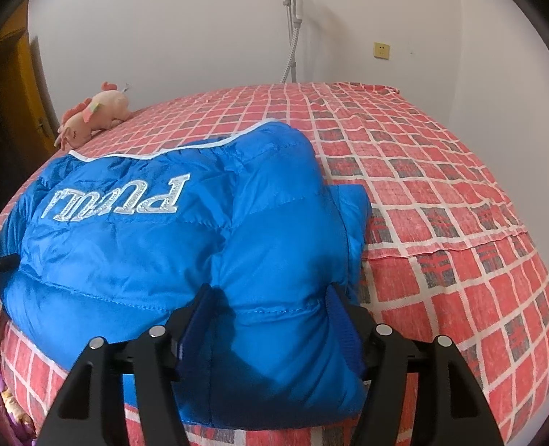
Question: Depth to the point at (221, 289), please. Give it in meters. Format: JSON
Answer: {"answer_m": 0.113}

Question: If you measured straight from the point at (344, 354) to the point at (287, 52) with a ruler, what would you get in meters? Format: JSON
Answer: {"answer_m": 1.212}

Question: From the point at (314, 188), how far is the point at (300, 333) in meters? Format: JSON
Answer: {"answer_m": 0.093}

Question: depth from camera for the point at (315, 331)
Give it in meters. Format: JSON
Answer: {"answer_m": 0.096}

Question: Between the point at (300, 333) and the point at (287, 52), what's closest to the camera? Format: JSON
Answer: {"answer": "point at (300, 333)"}

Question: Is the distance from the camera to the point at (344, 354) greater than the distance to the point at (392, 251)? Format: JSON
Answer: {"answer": false}

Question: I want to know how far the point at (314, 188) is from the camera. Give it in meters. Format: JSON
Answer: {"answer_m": 0.148}

